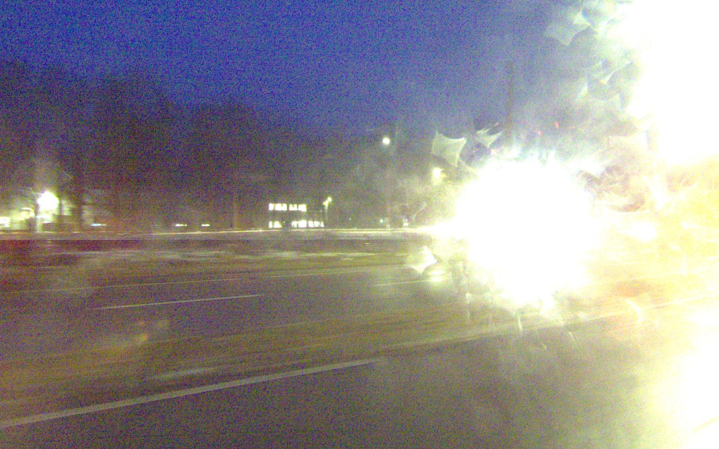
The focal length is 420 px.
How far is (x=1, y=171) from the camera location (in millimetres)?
37280

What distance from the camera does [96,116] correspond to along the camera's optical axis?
41.6 metres

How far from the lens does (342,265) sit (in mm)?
14338

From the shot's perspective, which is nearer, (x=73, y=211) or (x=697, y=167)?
(x=697, y=167)

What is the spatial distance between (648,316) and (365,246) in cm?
1231

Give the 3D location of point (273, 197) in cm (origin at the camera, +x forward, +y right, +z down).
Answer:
(5965, -1220, -375)

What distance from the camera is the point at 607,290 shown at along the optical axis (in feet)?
30.0

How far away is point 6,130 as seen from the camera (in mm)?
37196

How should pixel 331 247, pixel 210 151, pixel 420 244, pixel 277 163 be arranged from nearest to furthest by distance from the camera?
1. pixel 331 247
2. pixel 420 244
3. pixel 210 151
4. pixel 277 163

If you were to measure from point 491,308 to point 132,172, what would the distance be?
46.0 meters

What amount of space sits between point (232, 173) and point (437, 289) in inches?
1711

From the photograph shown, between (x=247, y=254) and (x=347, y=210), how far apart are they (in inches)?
1862

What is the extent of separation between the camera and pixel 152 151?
42.9 meters

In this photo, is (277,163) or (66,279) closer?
(66,279)

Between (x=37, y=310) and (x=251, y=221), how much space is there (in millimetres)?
41587

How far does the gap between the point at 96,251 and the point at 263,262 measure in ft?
18.6

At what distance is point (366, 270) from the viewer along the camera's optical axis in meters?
14.6

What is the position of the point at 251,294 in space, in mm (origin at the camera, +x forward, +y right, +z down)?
(8759, -2276, 1402)

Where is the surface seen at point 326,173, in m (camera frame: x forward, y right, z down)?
(55.51, -4.33, -6.48)

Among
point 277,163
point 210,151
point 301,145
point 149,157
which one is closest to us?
point 149,157

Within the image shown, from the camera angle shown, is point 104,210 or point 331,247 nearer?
point 331,247

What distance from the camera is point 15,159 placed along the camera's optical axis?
41528 mm

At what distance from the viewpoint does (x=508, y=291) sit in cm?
898
